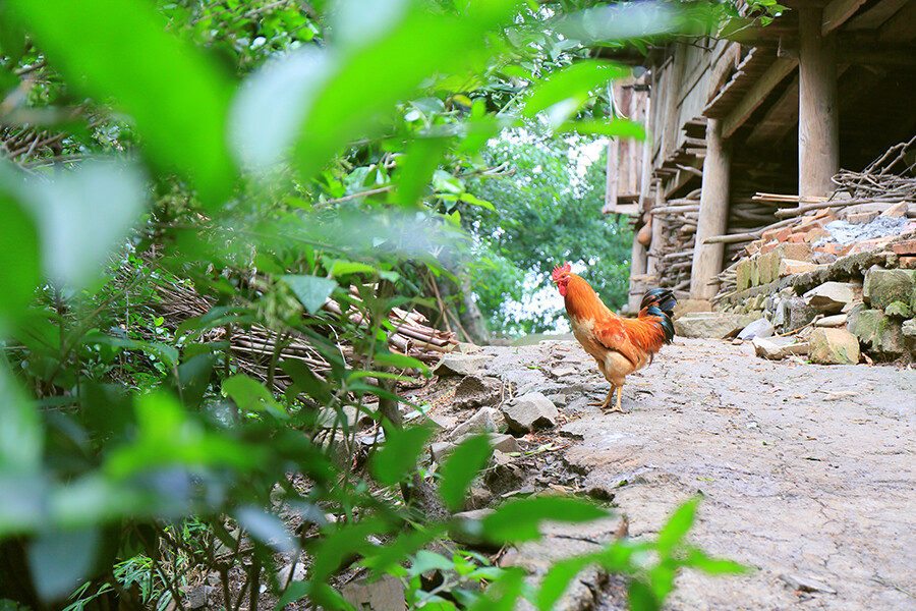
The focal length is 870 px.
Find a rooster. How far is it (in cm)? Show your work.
Location: (615, 329)
Endpoints: (552, 277), (651, 358)
Span in pixels = sqrt((651 - 552)^2 + (358 - 277)^2) = 128 px
Real span ≈ 50.4 cm
Distance from the camera = focal length * real span / span in pixels = 870 * 50.4 / 128 = 342.6 cm
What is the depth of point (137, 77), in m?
1.076
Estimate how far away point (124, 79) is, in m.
1.074
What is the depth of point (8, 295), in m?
1.087
